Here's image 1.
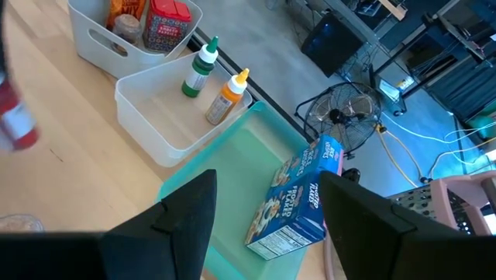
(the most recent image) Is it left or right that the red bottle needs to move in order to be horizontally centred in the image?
right
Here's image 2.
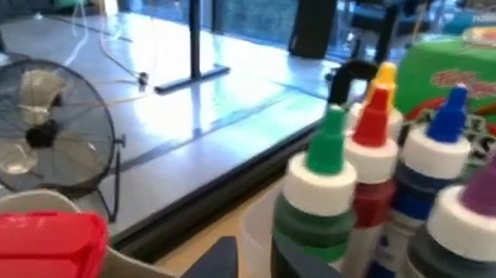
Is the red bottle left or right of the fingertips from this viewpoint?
right
